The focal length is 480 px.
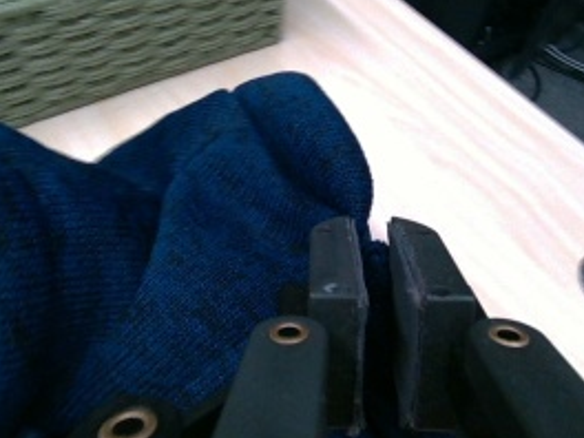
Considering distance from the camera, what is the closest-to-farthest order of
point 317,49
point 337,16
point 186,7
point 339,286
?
1. point 339,286
2. point 186,7
3. point 317,49
4. point 337,16

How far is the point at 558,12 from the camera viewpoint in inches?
51.76

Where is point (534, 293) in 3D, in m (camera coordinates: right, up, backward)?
(0.142, -0.044, -0.273)

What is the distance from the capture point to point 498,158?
0.33m

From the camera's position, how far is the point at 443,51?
399 millimetres

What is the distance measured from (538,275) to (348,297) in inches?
9.78

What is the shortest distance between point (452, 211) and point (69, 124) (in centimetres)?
25.1

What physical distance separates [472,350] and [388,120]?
11.63 inches

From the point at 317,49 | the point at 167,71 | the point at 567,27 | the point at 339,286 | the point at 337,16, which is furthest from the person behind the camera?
the point at 567,27

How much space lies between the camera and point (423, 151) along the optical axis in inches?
12.96

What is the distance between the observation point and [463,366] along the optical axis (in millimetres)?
68

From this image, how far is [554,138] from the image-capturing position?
0.35 metres

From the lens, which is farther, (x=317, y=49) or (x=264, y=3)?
(x=317, y=49)

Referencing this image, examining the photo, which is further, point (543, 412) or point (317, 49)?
point (317, 49)

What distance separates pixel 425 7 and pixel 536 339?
1.47m

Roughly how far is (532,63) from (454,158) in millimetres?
1524

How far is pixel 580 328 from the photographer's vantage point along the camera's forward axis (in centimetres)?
26.3

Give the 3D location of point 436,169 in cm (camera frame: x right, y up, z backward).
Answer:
(9.8, 3.4, -32.0)

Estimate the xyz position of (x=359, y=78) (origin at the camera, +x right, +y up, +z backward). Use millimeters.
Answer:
(52, 108, -368)

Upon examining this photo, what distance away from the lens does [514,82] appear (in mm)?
1570

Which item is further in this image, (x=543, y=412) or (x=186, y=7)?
(x=186, y=7)

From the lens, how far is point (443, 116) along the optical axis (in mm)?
352

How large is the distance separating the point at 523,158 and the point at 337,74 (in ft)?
0.50
